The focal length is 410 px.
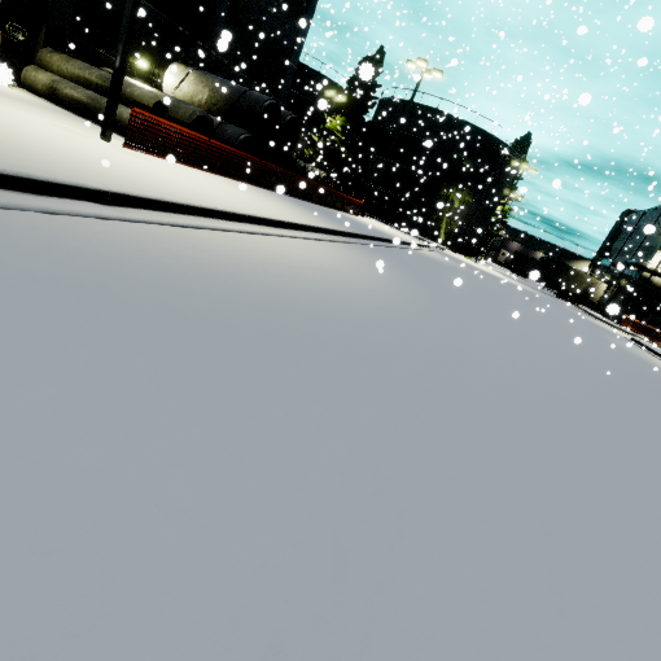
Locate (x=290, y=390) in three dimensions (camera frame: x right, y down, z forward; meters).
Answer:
(-0.29, 0.44, 3.03)

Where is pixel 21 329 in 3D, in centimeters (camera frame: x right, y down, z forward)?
(-178, 0, 242)

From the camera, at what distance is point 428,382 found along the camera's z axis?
4.35 m

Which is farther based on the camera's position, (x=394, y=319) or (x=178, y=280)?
(x=394, y=319)

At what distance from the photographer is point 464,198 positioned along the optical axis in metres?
45.4

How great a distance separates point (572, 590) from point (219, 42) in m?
8.06

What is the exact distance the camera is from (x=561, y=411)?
5.39m

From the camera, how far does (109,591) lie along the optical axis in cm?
133

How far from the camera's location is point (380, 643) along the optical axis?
60.3 inches

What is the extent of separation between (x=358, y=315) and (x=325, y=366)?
2.17 m

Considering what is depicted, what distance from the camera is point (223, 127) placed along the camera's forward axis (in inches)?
731

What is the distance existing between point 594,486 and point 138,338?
3.94 metres

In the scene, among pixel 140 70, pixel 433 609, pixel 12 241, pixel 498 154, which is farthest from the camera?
pixel 498 154

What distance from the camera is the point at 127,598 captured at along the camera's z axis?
1339 mm

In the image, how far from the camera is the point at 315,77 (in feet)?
162

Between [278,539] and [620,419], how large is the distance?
21.4 ft

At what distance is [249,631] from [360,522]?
0.80 metres

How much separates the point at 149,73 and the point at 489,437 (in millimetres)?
23642

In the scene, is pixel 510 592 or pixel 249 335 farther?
pixel 249 335

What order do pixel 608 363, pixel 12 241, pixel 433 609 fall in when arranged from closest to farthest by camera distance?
pixel 433 609 < pixel 12 241 < pixel 608 363

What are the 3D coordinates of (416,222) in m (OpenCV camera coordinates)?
(9.52, -11.90, 45.83)

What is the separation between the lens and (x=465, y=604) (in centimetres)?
184

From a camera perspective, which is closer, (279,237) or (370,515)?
(370,515)
